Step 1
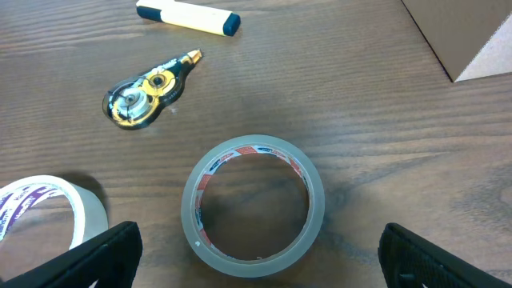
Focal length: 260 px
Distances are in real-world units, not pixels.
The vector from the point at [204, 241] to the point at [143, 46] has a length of 20.8 cm.
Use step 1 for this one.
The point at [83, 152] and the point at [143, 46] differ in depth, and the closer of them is the point at [83, 152].
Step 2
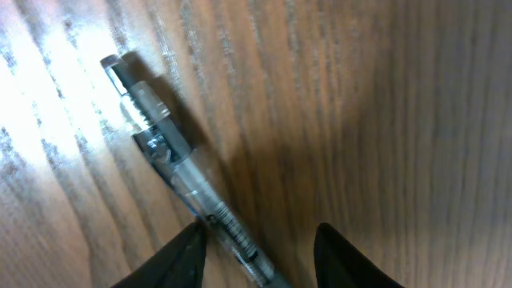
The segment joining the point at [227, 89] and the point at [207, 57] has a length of 1.1 cm.
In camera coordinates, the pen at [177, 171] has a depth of 8.1 cm.
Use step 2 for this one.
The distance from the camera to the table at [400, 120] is 8.8 cm.
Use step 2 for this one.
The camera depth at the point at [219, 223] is 9.0 cm.
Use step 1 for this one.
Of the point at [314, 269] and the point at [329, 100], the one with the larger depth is the point at [329, 100].
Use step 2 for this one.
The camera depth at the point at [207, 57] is 7.6 cm.
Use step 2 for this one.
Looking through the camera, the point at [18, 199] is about 8.7 cm away.
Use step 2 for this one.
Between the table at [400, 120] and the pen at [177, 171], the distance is 7.6 cm.
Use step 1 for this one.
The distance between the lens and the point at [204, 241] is 16.4 cm.
